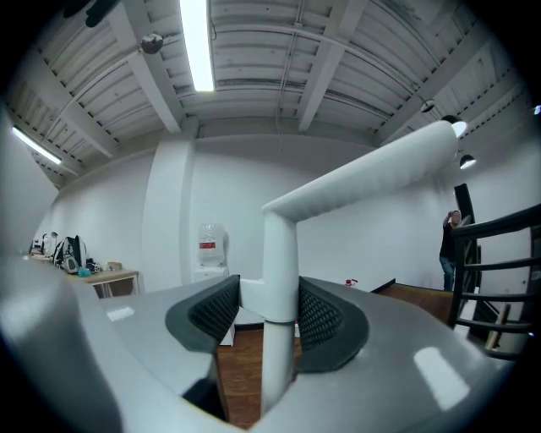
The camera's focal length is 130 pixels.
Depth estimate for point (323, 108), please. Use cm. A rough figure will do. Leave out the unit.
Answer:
166
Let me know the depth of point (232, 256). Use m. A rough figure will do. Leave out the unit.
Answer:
1.44
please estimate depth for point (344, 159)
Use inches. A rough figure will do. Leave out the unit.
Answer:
74
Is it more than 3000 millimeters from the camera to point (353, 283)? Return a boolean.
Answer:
False
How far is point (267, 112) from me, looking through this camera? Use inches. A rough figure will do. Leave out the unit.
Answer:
69
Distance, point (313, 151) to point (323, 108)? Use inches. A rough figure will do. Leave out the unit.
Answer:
32
